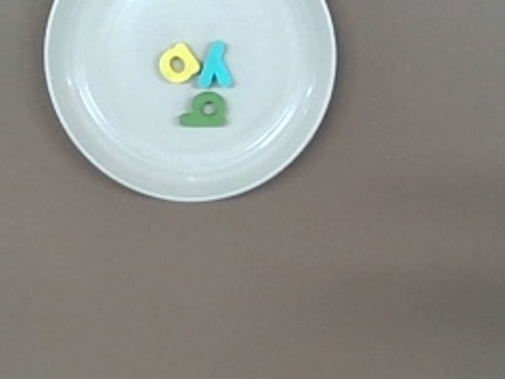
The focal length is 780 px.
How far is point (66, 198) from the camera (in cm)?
57.2
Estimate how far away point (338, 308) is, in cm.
59.2
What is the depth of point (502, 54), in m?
0.551
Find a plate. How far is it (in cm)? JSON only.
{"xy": [190, 32], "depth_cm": 54.0}
